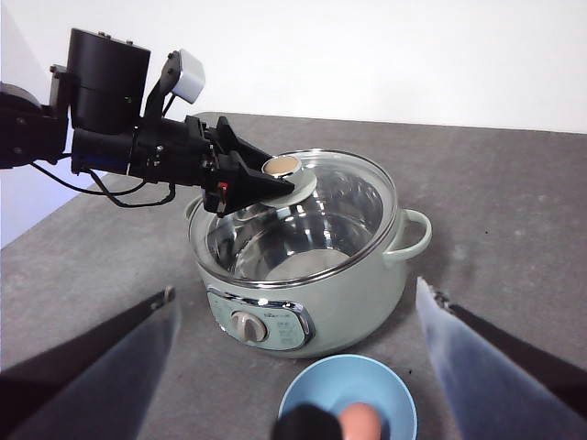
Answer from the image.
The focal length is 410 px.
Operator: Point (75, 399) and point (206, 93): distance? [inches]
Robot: 42.0in
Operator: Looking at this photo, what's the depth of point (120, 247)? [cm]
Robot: 70.2cm
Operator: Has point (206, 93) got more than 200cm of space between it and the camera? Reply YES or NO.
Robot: NO
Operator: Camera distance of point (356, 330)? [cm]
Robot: 42.7cm
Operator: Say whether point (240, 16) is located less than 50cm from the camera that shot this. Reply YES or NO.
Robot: NO
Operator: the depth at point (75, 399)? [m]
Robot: 0.079m
